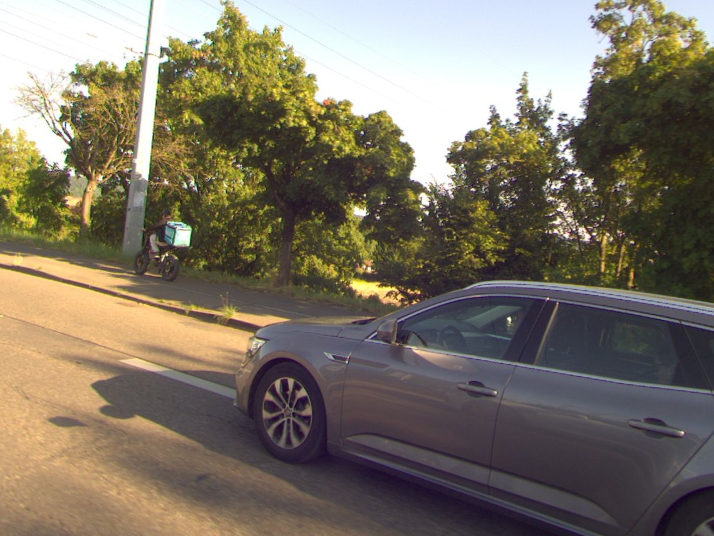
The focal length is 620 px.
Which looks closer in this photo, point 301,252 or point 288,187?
point 288,187

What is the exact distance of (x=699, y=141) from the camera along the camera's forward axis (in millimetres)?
8547

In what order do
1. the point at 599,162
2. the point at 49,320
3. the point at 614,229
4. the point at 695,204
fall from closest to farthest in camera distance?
the point at 49,320 < the point at 695,204 < the point at 599,162 < the point at 614,229

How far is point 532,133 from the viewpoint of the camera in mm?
12886

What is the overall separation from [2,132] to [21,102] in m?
62.8

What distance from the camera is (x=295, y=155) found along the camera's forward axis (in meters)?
14.0

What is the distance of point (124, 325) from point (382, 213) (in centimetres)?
595

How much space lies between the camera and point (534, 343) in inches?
194

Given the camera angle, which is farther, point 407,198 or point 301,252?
point 301,252

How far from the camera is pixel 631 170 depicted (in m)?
11.8

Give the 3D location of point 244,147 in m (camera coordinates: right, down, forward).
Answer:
(-2.50, -2.62, 13.97)

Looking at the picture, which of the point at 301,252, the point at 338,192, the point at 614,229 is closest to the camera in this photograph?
the point at 614,229

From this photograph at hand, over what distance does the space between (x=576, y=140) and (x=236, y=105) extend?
797cm

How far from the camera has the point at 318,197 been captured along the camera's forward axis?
46.5ft

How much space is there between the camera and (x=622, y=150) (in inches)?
395

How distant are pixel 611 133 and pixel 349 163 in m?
6.21

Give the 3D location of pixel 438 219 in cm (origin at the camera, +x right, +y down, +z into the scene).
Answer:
(262, -150, 1970)

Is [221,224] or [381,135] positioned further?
[221,224]

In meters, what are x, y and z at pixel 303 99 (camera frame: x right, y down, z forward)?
(-1.07, -3.29, 12.53)

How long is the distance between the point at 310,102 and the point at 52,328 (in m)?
6.71

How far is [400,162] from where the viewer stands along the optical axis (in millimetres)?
13572

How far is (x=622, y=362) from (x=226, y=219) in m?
18.5

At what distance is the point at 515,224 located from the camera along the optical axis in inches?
739
